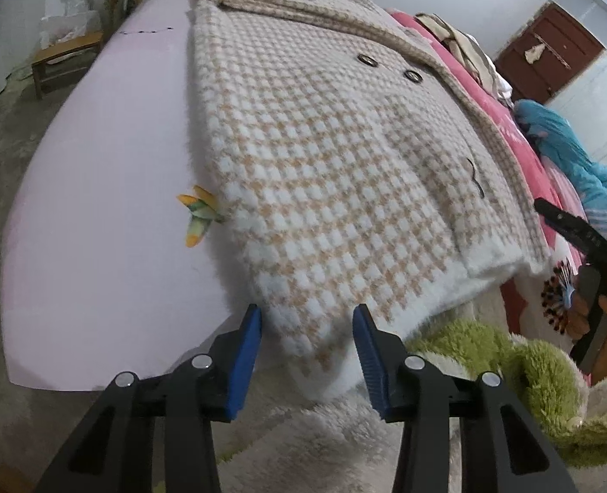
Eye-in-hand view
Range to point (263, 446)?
The depth is 0.09 m.
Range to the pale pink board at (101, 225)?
The depth is 0.10 m.
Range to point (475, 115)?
The depth is 0.31 m.
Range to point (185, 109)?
The depth is 0.14 m.
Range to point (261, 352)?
The depth is 0.11 m.
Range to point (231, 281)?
The depth is 0.11 m.
